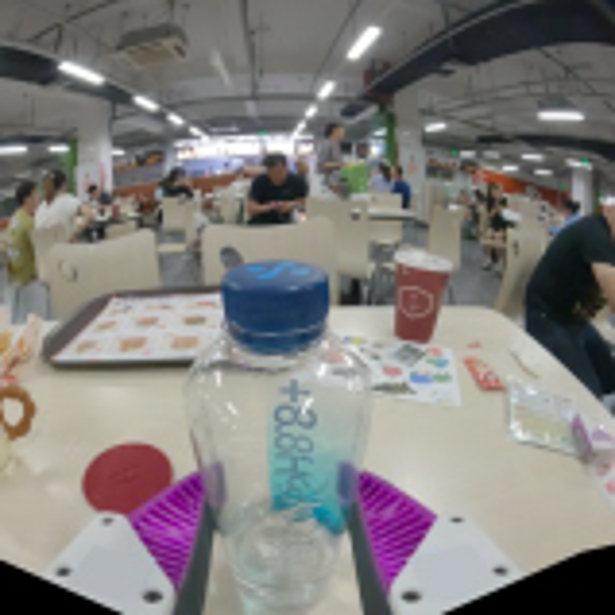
Tell me the distance from the viewpoint to the flat red disc at [125, 477]. Tell me briefly. About 0.241m from the camera.
Can you tell how far the red paper cup at [423, 295] is from the camera? Tell me briefly. The depth is 0.471m.
From this vantage point, how far off is the white table at [469, 493]? Tell me briefly. Its depth is about 0.240m.
Which object, the dark tray at [141, 326] or the spot at pixel [427, 466], has more distance to the camera? Tell me briefly. I'd go with the dark tray at [141, 326].
Would the spot at pixel [481, 261] be more than 6m from the camera in this shot? No.
Quick check: how far is the white table at [469, 493] from the dark tray at [141, 326]? Tell me briefly. About 0.525m.
Out of the spot at pixel [280, 415] and the spot at pixel [276, 79], which is closer in? Tell me briefly. The spot at pixel [280, 415] is closer to the camera.
Give me the depth of the spot at pixel [106, 117]. Tell me briefly. About 5.139m from the camera.
